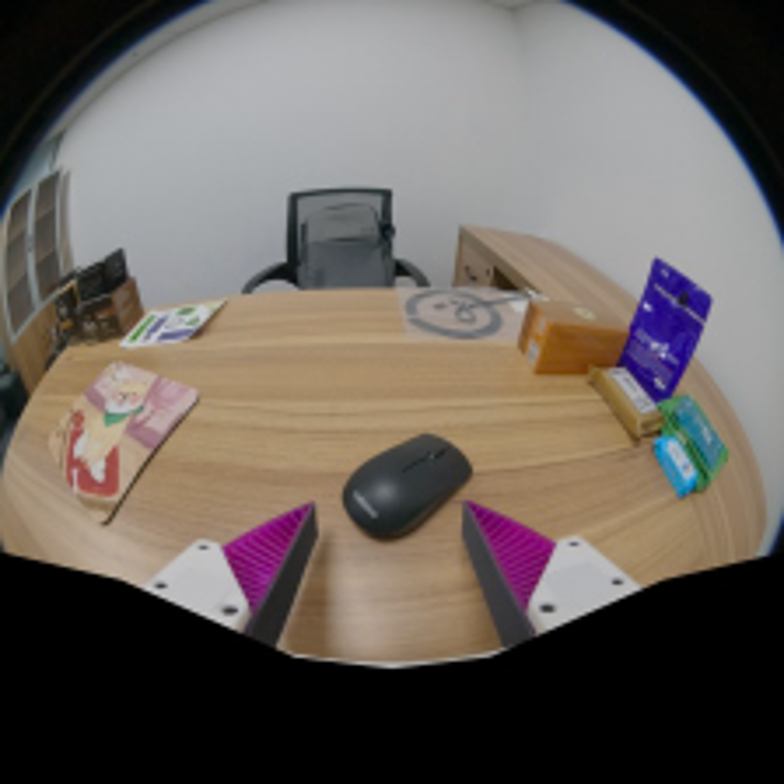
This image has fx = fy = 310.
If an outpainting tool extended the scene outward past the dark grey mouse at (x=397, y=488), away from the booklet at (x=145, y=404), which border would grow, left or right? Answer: right
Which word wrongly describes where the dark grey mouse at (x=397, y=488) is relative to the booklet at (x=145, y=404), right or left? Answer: left
